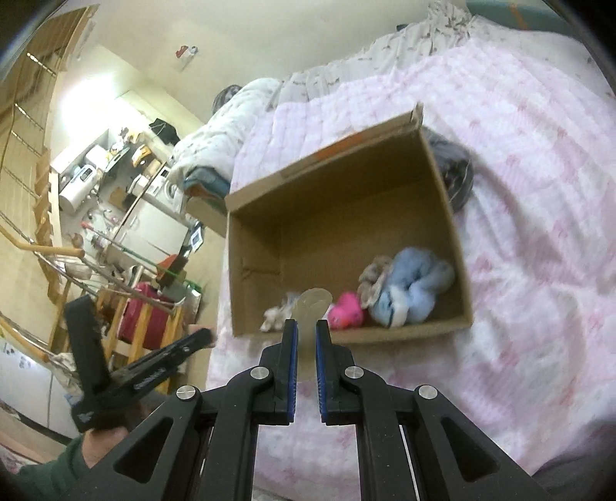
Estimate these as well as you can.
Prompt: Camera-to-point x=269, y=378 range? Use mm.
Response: 76 millimeters.

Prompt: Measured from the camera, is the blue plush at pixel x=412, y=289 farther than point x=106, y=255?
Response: No.

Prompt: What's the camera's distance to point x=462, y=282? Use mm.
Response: 160 millimeters.

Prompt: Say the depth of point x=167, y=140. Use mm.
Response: 2523 millimeters.

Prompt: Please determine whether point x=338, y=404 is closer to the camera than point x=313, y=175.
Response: Yes.

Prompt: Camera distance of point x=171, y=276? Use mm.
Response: 1647 millimeters.

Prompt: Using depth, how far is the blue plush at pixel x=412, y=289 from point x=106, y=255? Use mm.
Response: 2894 millimeters.

